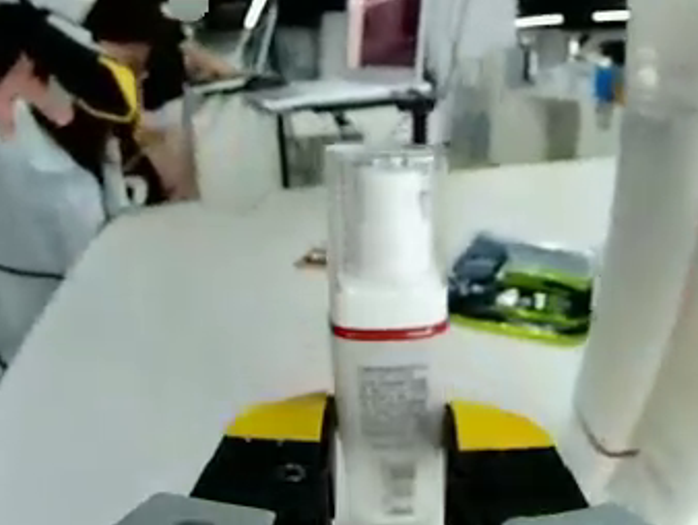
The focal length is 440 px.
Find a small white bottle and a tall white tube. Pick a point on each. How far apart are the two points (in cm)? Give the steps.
Small white bottle: pixel (389, 282), depth ≈ 8.9 cm
Tall white tube: pixel (690, 23), depth ≈ 9.0 cm
Difference across the image ≈ 10.3 cm
Depth difference = 9.0 - 8.9 = 0.1 cm
Total distance = sqrt(difference across the image^2 + depth difference^2) = sqrt(10.3^2 + 0.1^2) = 10.3 cm
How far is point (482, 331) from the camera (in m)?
0.26
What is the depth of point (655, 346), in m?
0.11
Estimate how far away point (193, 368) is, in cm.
22.0
